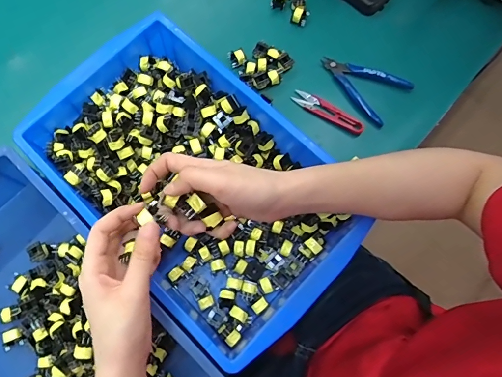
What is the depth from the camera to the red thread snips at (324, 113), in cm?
51.7
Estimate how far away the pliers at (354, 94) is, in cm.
52.6
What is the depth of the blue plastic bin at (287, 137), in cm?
45.2
